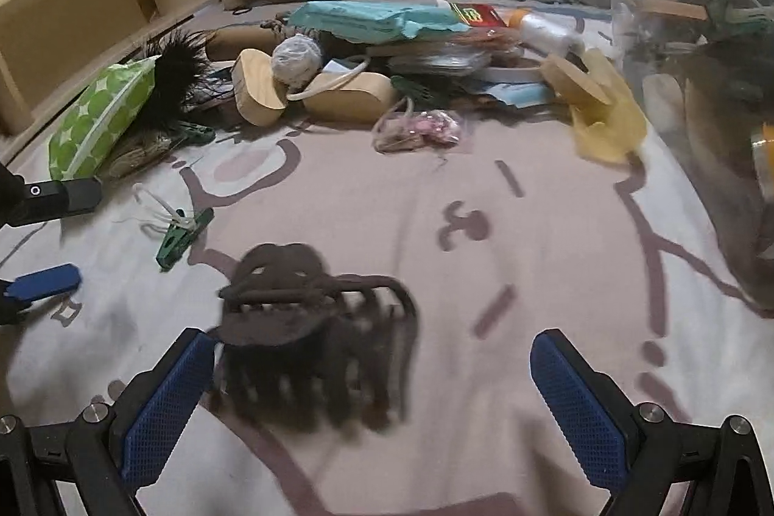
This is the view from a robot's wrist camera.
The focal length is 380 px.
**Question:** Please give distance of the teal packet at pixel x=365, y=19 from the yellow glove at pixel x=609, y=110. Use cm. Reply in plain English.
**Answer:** The segment joining the teal packet at pixel x=365, y=19 and the yellow glove has a length of 20.5 cm.

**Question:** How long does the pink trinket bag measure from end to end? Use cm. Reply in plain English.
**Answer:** The longest measurement of the pink trinket bag is around 6.5 cm.

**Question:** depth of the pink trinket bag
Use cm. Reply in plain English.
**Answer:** The pink trinket bag is at a depth of 26.6 cm.

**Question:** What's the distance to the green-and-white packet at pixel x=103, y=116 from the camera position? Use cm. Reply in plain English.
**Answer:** In this image, the depth of the green-and-white packet at pixel x=103, y=116 is roughly 24.1 cm.

